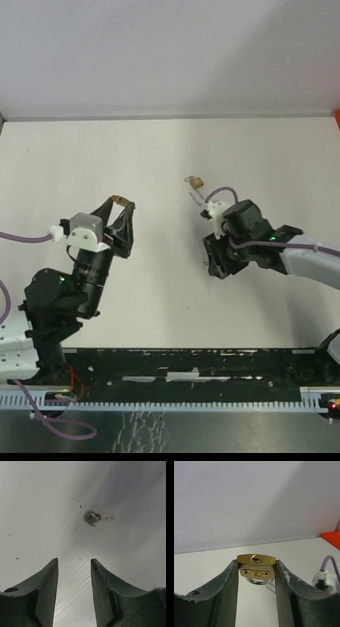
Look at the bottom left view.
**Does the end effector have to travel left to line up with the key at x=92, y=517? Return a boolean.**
false

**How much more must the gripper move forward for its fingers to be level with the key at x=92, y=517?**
56 mm

